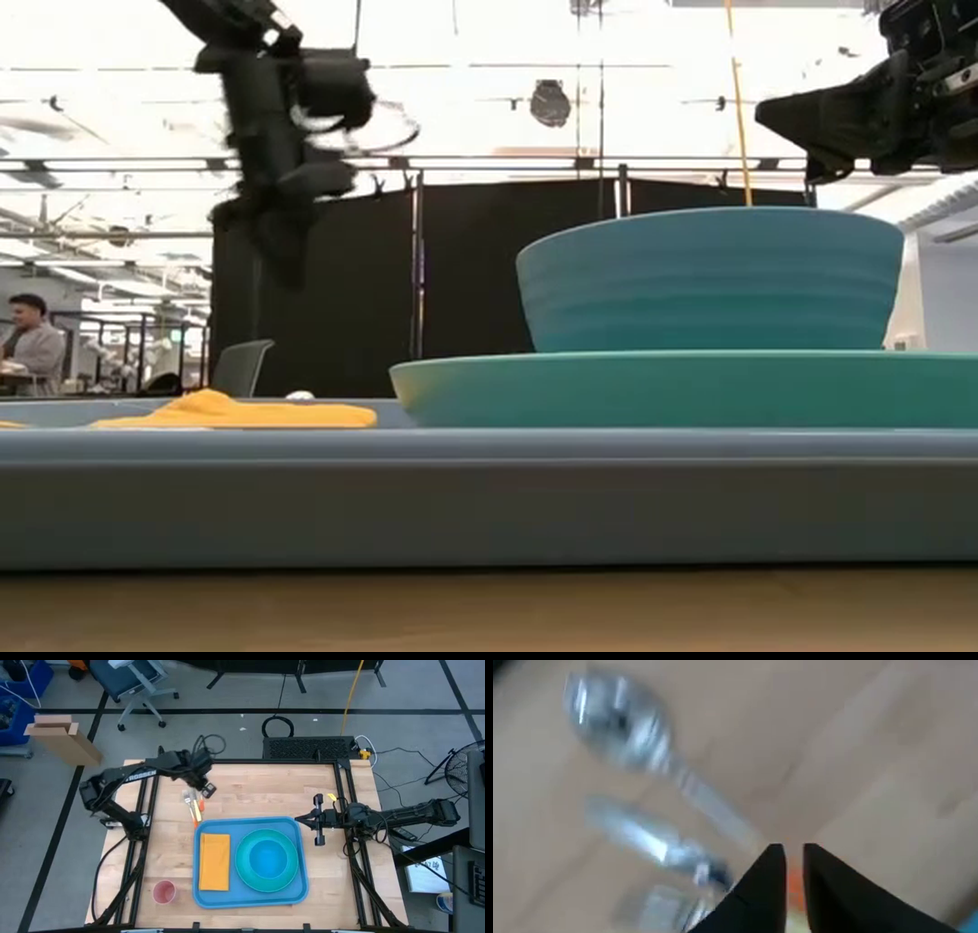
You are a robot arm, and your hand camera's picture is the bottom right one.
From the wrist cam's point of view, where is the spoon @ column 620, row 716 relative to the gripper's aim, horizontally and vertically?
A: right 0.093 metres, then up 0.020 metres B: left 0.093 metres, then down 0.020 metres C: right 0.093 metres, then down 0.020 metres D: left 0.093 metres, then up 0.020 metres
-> D
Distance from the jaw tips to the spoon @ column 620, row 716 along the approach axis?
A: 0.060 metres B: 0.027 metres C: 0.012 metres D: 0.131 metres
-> D
